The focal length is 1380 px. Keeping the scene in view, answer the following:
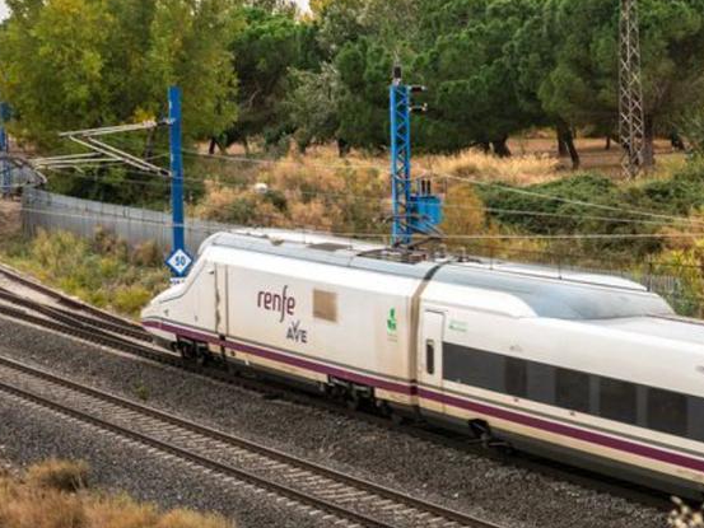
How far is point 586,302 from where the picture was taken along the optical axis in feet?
66.5

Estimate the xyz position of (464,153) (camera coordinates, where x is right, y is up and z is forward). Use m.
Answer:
(4.71, 4.66, 58.07)

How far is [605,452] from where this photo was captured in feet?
62.9

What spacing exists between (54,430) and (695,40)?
118 ft

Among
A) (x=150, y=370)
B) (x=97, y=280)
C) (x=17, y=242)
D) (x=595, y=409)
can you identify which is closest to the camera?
(x=595, y=409)

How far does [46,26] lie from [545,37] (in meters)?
19.8

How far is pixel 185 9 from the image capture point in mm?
57313

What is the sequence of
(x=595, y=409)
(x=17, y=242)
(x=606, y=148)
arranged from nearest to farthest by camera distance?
(x=595, y=409), (x=17, y=242), (x=606, y=148)

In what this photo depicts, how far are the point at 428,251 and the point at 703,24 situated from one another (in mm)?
30061

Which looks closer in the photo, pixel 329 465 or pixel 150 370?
pixel 329 465

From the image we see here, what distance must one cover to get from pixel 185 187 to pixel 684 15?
20822mm

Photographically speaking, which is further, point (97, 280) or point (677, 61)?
point (677, 61)

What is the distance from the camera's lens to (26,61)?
186 feet

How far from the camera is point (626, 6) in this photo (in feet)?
148

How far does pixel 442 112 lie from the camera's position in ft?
201

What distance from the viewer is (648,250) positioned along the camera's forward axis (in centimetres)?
3902

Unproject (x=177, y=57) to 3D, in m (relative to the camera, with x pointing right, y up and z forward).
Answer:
(-7.03, 8.37, 57.12)

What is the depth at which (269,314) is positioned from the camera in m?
26.8

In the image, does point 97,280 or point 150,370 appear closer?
point 150,370

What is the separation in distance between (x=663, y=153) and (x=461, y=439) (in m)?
42.6

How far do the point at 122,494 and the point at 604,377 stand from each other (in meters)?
7.09

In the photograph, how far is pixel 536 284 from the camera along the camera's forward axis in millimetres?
21312

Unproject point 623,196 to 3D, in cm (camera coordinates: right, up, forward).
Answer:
(837, 209, 4226)
